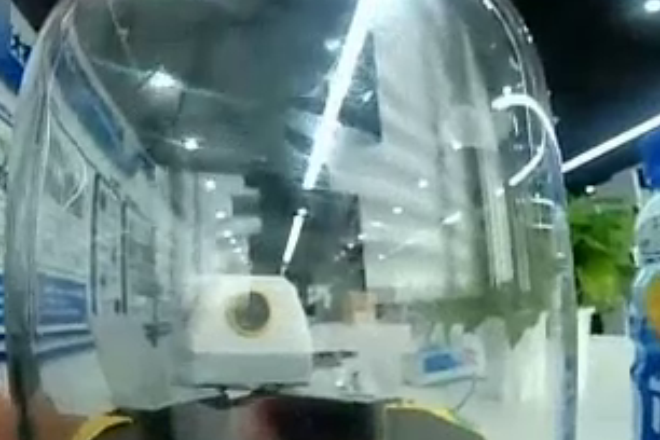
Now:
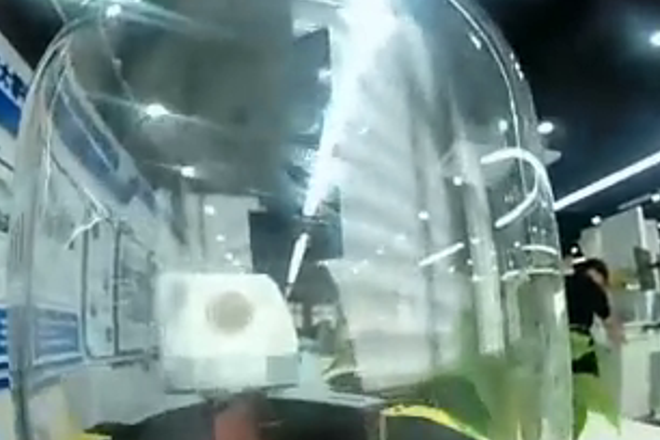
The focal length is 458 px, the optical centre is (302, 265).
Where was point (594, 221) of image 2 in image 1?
[588, 190]
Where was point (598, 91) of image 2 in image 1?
[594, 56]
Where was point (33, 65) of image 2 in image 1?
[36, 27]
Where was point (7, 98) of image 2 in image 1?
[19, 64]
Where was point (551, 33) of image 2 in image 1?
[549, 0]
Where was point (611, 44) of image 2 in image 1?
[606, 10]
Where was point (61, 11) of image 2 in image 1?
out of view
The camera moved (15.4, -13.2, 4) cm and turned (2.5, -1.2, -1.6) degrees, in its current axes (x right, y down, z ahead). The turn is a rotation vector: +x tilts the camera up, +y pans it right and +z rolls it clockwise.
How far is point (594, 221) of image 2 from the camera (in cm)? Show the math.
Same point in image 1: (588, 190)
Lens distortion: too large to triangulate
Estimated depth ≈ 443.3 cm
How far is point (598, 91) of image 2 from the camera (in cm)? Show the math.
Same point in image 1: (594, 56)
Lens distortion: too large to triangulate
Estimated depth ≈ 274.3 cm
